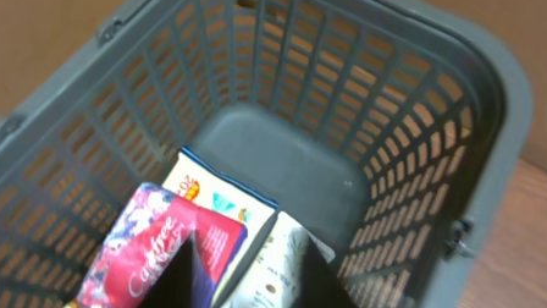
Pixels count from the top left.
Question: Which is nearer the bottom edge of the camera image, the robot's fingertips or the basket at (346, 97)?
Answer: The robot's fingertips are nearer the bottom of the camera image than the basket at (346, 97).

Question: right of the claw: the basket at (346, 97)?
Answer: yes

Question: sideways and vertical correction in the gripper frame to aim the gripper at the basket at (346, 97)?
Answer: You'd move 4.5 inches right and 4.3 inches down.

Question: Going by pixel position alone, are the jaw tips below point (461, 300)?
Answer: No.

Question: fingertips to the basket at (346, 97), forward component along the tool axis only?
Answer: Estimated 12.9 inches.

